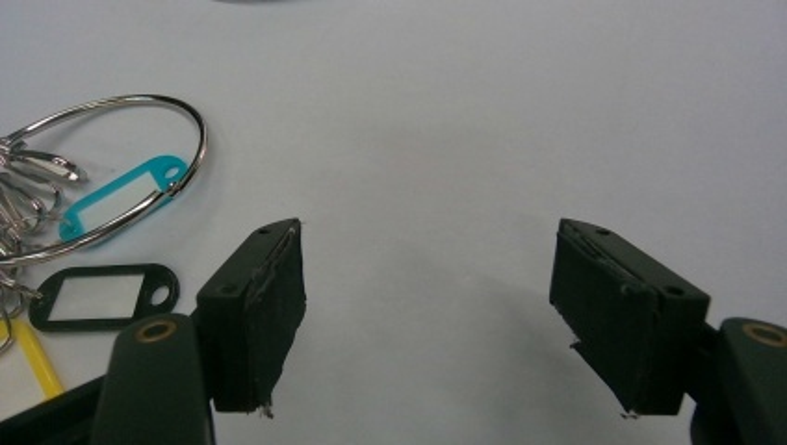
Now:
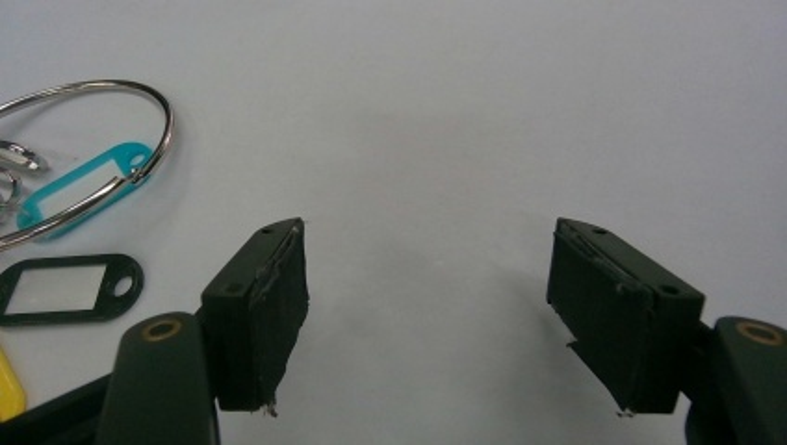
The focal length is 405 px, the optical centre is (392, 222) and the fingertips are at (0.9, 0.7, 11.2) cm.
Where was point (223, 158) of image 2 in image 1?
[255, 172]
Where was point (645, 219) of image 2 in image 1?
[654, 226]
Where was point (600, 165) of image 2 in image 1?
[611, 174]
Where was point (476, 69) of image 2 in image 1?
[496, 85]
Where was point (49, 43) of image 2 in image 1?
[88, 58]
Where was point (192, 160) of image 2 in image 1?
[224, 173]
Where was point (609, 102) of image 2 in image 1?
[623, 114]
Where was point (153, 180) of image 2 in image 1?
[188, 193]
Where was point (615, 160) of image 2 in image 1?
[626, 168]
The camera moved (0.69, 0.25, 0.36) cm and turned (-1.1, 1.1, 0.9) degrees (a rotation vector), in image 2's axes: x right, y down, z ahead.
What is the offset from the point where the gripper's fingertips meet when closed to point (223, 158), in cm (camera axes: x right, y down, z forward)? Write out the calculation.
Same point in image 1: (255, 172)
Lens distortion: small
Corrected for the turn = (255, 172) rotated by (1.1, -1.1, -0.9) degrees = (245, 166)
Shift in x = 245 − 223 = 22 px
Pixels from centre = 245 − 392 = -147 px
Depth = (focal length × move right − pixels from centre × move ahead) / shift = (405 × 0.69 − (-147) × 0.36) / 22 = (279.45 − (-52.92)) / 22 = 332.37 / 22 = 15.1 cm
Right of the camera = (x − centre x) × depth / focal length = (223 − 392) × 15.1 / 405 = -6.3 cm
Down from the camera = (y − centre y) × depth / focal length = (158 − 222) × 15.1 / 405 = -2.4 cm
Offset = (right, down, depth) − fingertips = (-6.3, -2.4, 15.1) − (0.9, 0.7, 11.2) = (-7.2, -3.1, 3.9) cm
Would the fingertips close on that exact spot? no
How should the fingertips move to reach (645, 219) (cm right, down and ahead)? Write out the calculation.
Same point in image 1: (654, 226)
Lens distortion: small
Corrected for the turn = (654, 226) rotated by (1.1, -1.1, -0.9) degrees = (643, 214)
Shift in y = 214 − 219 = -5 px, too small to triangulate
Estimated depth ≈ 12.6 cm
Right of the camera = (x − centre x) × depth / focal length = (645 − 392) × 12.6 / 405 = 7.9 cm
Down from the camera = (y − centre y) × depth / focal length = (219 − 222) × 12.6 / 405 = -0.1 cm
Offset = (right, down, depth) − fingertips = (7.9, -0.1, 12.6) − (0.9, 0.7, 11.2) = (7.0, -0.8, 1.4) cm
Would the fingertips close on that exact spot? no
